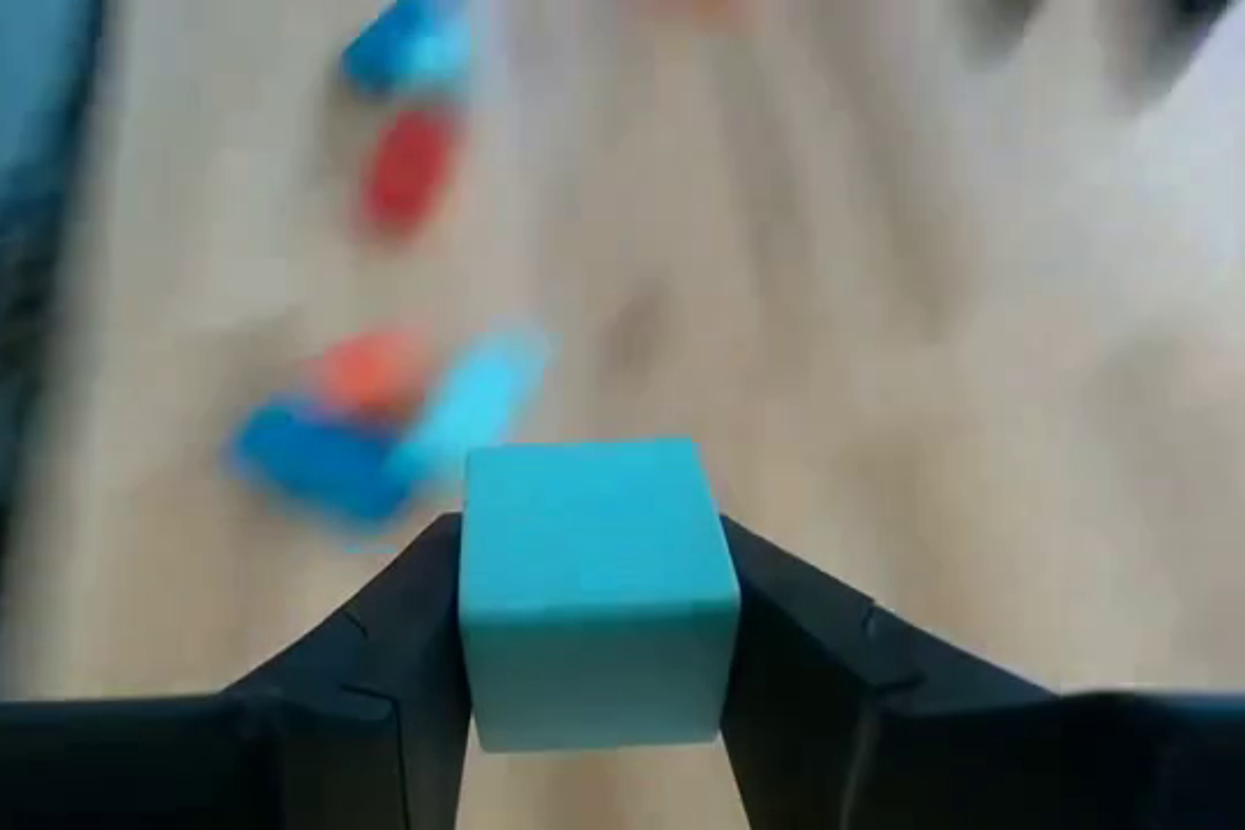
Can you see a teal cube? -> yes
